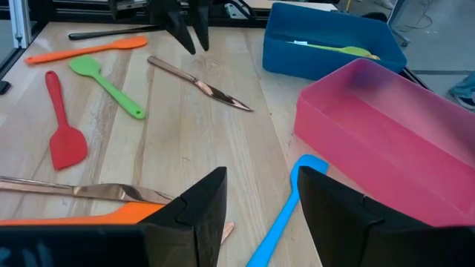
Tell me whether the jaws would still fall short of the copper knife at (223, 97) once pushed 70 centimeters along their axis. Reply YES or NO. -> NO
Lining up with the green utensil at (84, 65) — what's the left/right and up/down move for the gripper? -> 28.1 centimeters left; 2.2 centimeters up
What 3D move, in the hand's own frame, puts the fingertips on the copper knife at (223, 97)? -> 3.6 centimeters left; 2.7 centimeters down; 30.2 centimeters forward
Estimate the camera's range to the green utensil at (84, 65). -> 41.7 centimeters
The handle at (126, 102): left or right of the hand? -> left
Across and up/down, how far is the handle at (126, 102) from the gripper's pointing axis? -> 18.1 centimeters left; 2.6 centimeters down
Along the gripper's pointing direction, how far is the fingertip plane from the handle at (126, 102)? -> 26.0 centimeters
